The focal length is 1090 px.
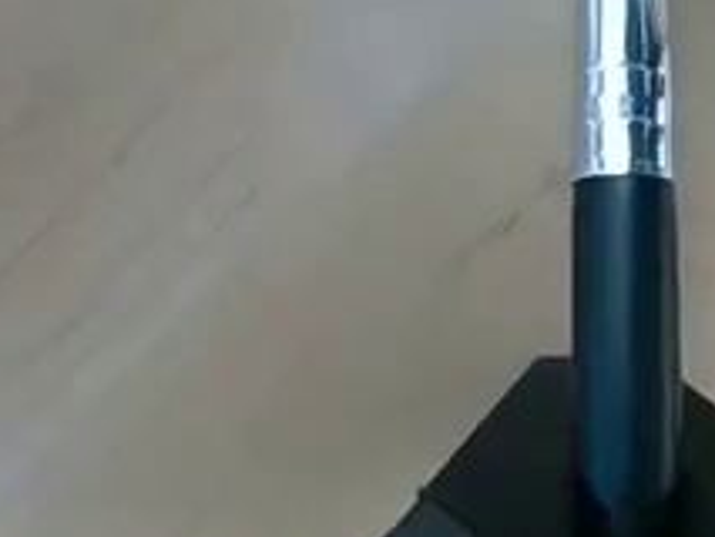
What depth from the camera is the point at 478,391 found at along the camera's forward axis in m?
0.109

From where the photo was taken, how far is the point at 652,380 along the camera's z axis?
82 millimetres

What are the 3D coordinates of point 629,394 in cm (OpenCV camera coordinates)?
(2.1, 1.0, 8.2)

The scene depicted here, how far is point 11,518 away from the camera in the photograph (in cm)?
10.2

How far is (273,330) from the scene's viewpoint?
10.3cm

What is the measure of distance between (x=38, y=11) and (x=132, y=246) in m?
0.021

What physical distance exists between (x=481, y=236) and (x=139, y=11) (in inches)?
1.47

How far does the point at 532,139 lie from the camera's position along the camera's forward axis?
10.4 cm

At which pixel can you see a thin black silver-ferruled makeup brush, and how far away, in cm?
[626,52], 8.6 cm

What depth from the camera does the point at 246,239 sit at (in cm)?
10.0

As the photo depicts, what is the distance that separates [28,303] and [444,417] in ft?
0.132

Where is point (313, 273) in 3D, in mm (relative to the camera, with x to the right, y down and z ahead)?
(-4, 0, 102)

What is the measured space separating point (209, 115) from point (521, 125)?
0.029 meters

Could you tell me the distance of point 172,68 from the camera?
95mm

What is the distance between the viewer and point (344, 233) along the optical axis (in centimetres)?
10.2
